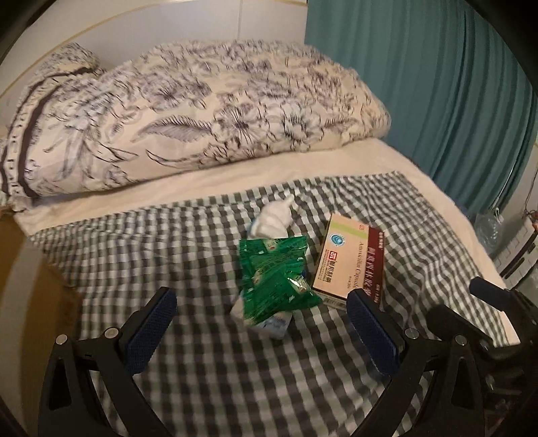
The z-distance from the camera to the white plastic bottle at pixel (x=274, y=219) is 22.3 cm.
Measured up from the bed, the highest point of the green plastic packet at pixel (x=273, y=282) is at 4.7 cm.
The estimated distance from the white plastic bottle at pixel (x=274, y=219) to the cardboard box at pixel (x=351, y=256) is 9.2 cm.
